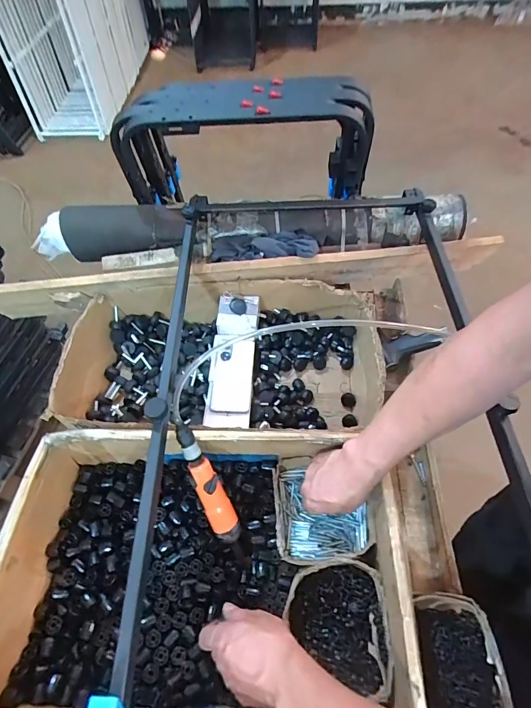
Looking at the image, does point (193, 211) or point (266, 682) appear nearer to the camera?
point (266, 682)

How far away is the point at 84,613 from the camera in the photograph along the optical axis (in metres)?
0.553

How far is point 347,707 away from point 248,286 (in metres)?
0.668

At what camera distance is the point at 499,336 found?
367 millimetres

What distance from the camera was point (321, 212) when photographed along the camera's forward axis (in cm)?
81.3

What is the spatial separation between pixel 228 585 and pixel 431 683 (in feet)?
1.039

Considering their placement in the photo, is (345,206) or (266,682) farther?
(345,206)

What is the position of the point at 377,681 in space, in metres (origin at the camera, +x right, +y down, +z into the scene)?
(0.148, 0.434, 0.506)

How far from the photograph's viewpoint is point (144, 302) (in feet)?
2.835

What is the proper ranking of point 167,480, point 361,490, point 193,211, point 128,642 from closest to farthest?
1. point 128,642
2. point 361,490
3. point 167,480
4. point 193,211

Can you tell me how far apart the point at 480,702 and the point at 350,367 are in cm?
54.4

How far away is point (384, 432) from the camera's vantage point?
47.1 cm

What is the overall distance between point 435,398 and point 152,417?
35.9 cm

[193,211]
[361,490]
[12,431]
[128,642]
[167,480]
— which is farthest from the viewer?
[12,431]

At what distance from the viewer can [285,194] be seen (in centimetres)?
250.8

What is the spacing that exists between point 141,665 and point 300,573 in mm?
250

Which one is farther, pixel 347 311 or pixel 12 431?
pixel 12 431

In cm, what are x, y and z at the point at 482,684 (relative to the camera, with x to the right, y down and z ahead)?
(30.0, 45.7, 53.0)

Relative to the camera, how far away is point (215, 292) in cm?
82.5

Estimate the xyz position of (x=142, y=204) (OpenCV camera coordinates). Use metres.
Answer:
(-0.288, -0.352, 0.900)

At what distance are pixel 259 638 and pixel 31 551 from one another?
1.157ft

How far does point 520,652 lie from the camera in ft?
1.907

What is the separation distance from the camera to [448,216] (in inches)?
33.16
